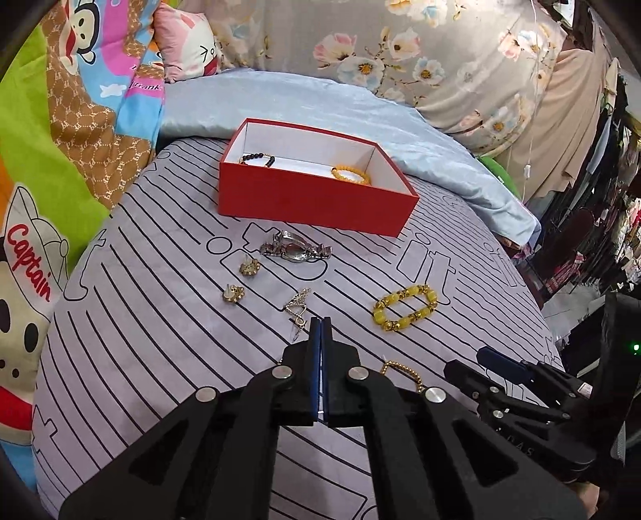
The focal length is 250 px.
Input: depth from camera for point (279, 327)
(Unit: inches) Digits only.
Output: 7.5
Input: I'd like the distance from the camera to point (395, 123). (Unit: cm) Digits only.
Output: 78.1
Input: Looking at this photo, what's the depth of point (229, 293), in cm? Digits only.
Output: 19.0
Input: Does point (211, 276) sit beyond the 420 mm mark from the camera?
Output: nope
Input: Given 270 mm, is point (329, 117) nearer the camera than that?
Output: nope
